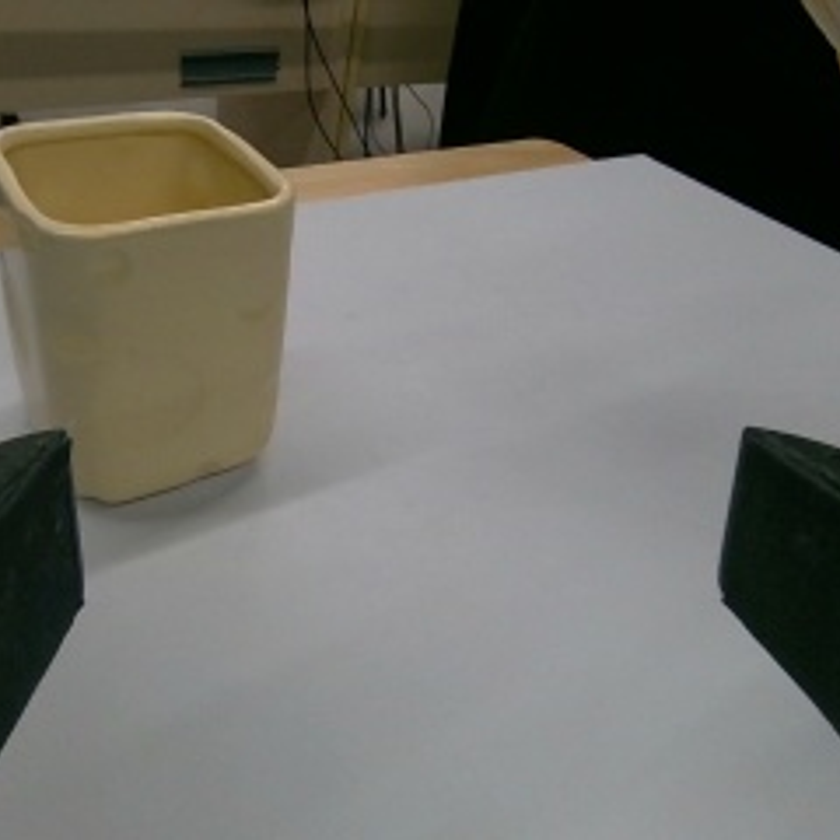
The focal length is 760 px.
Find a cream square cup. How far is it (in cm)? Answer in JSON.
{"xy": [176, 278], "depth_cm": 21.9}
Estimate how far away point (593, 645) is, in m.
0.248
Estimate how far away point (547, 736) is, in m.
0.221
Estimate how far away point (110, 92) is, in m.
1.404
